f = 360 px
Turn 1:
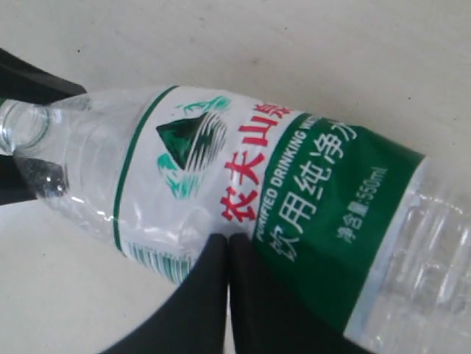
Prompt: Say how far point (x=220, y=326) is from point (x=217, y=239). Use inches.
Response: About 1.7 in.

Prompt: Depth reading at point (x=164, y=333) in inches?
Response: That's 2.5 in.

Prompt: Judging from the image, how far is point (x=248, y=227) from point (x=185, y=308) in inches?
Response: Looks like 1.6 in.

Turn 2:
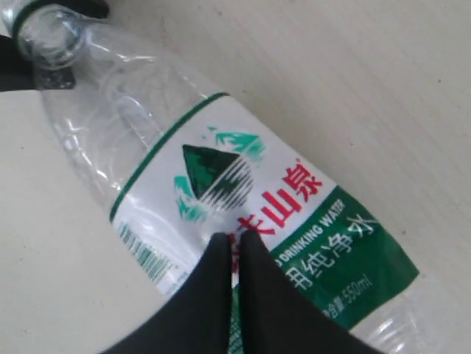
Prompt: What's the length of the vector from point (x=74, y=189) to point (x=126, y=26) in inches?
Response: ~3.8 in

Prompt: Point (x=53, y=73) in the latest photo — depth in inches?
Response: 5.9 in from the camera.

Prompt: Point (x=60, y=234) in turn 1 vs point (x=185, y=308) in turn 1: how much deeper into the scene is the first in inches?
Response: 6.0 in farther.

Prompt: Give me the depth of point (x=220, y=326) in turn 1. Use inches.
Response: Somewhere near 2.6 in.

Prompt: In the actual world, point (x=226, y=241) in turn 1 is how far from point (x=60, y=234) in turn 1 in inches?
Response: Roughly 6.2 in in a straight line.

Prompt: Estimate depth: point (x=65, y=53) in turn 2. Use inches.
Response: Roughly 5.8 in from the viewpoint.

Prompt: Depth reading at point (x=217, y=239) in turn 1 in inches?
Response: Roughly 4.3 in from the viewpoint.

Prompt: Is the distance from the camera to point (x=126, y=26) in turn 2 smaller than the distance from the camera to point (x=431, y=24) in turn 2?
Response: No

